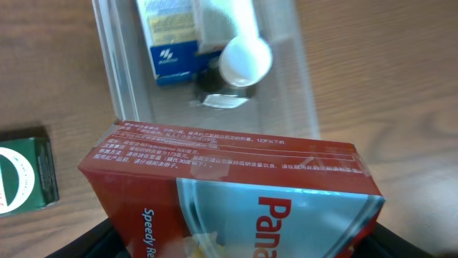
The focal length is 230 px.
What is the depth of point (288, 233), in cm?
6.1
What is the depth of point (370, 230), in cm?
6.0
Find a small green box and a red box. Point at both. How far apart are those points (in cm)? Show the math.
Small green box: at (24, 172), depth ≈ 19.6 cm
Red box: at (236, 193), depth ≈ 5.6 cm
Difference in the image plane ≈ 17.9 cm
Depth difference = 19.6 - 5.6 = 14.0 cm
Straight-line distance = sqrt(difference in the image plane^2 + depth difference^2) = sqrt(17.9^2 + 14.0^2) = 22.7 cm
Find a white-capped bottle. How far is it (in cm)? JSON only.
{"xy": [245, 61], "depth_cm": 14.2}
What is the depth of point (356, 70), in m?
0.290
